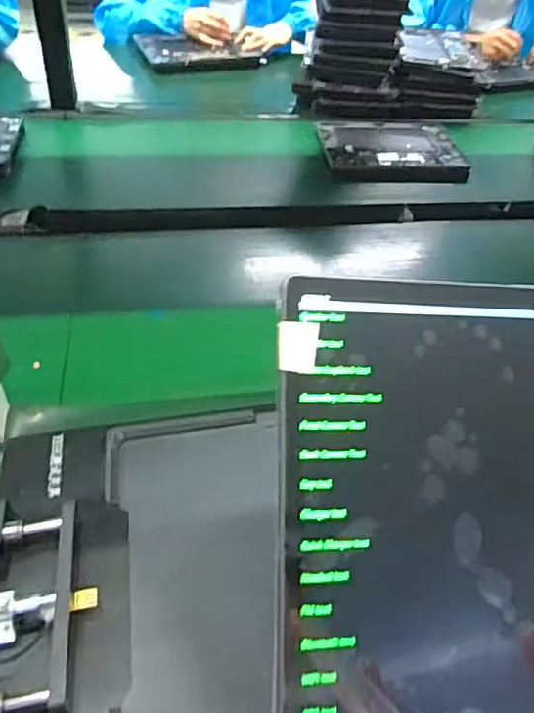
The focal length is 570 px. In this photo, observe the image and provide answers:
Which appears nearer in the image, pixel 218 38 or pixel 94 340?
pixel 94 340

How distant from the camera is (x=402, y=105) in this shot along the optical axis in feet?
3.638

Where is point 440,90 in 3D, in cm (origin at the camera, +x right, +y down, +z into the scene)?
(35.8, -54.7, 109.0)

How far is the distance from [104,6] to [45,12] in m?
0.552

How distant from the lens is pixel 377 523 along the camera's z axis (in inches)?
11.29

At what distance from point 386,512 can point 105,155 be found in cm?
93.2

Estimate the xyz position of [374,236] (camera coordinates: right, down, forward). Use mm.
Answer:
(166, -187, 857)

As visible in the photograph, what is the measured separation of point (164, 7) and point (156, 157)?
20.95 inches

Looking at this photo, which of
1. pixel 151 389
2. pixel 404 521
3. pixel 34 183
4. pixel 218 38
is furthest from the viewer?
pixel 218 38

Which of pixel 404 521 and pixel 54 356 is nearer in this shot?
pixel 404 521

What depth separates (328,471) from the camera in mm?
285

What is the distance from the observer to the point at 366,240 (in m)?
0.861

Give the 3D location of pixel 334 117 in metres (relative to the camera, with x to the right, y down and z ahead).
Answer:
(0.141, -0.496, 1.114)

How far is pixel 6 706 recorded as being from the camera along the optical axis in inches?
16.30

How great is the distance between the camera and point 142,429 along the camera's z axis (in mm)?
556

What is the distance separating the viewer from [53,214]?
78.4cm

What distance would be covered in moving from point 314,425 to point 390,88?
3.335 feet

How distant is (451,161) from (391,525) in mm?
857

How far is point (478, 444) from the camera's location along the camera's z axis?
0.984 ft

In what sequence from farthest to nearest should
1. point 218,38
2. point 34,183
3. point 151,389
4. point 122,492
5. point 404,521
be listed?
1. point 218,38
2. point 34,183
3. point 151,389
4. point 122,492
5. point 404,521

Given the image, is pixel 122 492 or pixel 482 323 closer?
pixel 482 323

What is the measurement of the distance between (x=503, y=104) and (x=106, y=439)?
1.361 metres

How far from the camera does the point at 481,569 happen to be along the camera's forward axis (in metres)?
0.293
